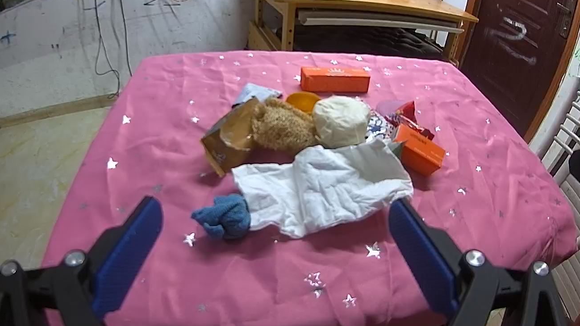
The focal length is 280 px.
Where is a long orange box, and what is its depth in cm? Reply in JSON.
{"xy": [335, 79], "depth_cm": 34.5}
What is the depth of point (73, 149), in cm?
124.6
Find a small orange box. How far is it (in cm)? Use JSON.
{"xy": [423, 155], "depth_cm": 22.7}
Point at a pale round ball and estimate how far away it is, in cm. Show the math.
Location: (341, 120)
Edges: (314, 125), (369, 116)
Apparent span = sqrt((369 - 314)**2 + (125 - 116)**2) = 56 px
True span ~ 5.0 cm
Depth = focal length * true span / apparent span = 280 * 5.0 / 56 = 25.0 cm
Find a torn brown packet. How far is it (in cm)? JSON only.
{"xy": [228, 142], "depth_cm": 23.1}
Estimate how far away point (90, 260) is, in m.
0.062
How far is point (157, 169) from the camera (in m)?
0.233
